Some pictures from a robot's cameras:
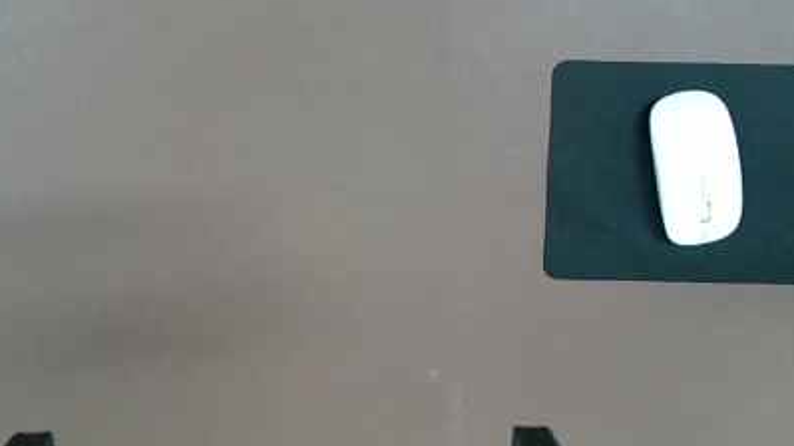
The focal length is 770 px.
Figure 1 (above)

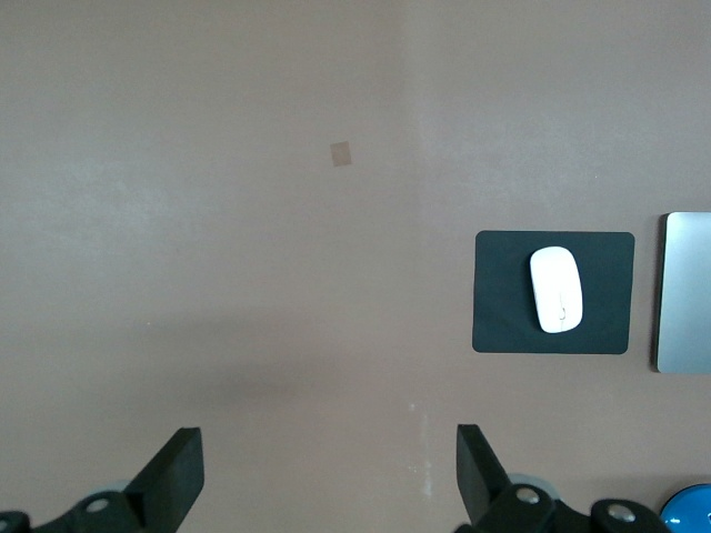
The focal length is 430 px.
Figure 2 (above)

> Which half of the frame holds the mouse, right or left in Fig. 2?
right
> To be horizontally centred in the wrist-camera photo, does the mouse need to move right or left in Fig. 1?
left
